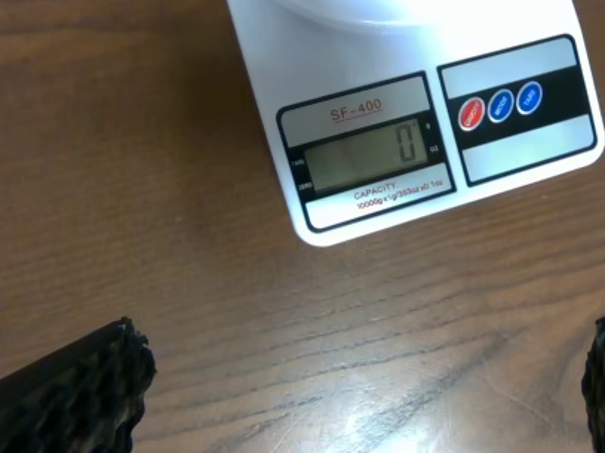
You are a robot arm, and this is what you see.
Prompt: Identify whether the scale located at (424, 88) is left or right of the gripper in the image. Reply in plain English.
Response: Relative to my fingers, the scale located at (424, 88) is on my right.

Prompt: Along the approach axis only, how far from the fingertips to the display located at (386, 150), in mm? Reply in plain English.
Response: In the pointing direction, the distance still to close between the jaws and the display located at (386, 150) is 125 mm.

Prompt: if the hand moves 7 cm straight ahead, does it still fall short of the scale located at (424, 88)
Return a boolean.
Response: true

